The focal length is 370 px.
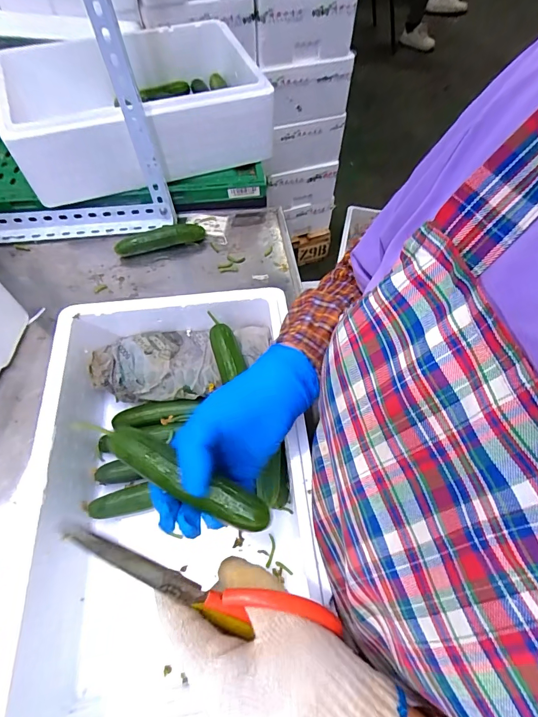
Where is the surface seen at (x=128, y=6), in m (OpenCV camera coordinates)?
(-0.277, -0.698, 0.790)

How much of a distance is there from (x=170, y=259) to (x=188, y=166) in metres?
0.16

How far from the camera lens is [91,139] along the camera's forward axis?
57.8cm

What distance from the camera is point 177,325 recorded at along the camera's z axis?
492 millimetres

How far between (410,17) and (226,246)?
221.4cm

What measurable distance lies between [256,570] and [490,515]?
15.3cm

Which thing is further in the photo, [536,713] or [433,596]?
[433,596]

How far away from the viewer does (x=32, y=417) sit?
1.705 feet

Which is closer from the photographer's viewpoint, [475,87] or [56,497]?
[56,497]

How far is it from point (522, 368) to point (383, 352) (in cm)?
7.5

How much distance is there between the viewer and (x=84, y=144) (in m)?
0.58

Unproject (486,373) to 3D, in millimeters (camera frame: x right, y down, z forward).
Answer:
(102, 7, 170)

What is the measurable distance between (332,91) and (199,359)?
972 mm

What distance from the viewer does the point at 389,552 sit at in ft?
0.63

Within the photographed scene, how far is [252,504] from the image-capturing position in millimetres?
266

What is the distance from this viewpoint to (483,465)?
0.17 meters

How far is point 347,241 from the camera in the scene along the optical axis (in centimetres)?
160.4

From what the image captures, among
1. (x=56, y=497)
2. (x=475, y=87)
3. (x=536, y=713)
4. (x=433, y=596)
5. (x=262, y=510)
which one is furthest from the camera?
(x=475, y=87)

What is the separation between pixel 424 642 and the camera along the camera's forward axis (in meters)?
0.17

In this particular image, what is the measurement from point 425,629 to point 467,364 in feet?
0.42

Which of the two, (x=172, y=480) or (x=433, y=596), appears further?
(x=172, y=480)

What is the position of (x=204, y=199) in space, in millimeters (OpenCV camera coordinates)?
(-116, -285, 693)

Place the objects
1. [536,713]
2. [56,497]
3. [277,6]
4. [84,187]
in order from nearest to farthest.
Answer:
[536,713] < [56,497] < [84,187] < [277,6]
